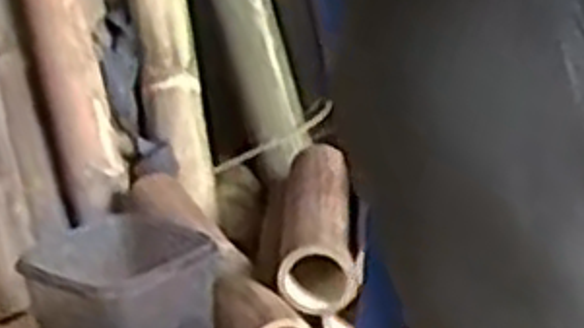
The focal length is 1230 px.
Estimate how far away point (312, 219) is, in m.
1.026
